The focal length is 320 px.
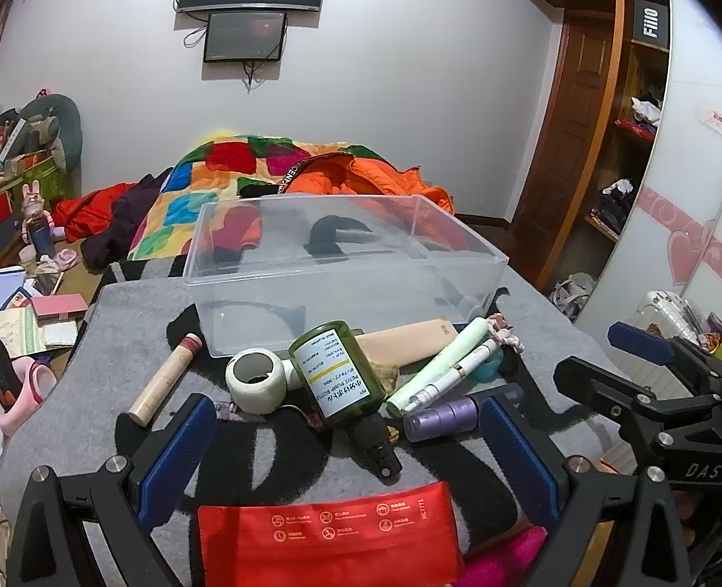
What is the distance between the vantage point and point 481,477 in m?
0.163

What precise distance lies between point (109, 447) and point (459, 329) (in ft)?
0.973

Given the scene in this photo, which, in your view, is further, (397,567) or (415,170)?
(415,170)

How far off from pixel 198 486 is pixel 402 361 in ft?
0.534

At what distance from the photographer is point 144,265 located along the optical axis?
1.005 feet

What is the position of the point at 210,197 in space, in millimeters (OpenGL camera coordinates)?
(-360, 236, -682)

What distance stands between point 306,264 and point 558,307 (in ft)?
4.948

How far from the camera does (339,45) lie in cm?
133.8

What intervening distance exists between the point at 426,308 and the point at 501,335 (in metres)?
0.069

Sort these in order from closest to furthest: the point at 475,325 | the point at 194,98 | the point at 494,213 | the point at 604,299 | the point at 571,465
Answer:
the point at 571,465, the point at 475,325, the point at 604,299, the point at 194,98, the point at 494,213

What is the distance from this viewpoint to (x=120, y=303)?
0.805 ft

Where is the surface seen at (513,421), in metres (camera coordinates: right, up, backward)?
(0.047, -0.038, -0.083)

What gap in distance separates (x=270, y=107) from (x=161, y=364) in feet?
5.548

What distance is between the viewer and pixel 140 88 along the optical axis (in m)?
1.103

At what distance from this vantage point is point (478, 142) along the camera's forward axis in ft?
6.450

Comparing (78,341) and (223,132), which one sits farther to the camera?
(223,132)

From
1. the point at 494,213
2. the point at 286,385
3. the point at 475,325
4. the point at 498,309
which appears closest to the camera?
the point at 286,385

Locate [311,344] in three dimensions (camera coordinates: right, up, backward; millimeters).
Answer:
(-27, -28, -171)

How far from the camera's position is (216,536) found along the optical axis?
0.352 feet

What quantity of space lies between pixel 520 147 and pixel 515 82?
54.0 centimetres

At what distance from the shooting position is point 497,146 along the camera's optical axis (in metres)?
2.022

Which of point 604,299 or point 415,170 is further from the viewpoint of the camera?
point 604,299

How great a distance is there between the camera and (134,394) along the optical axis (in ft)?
0.573
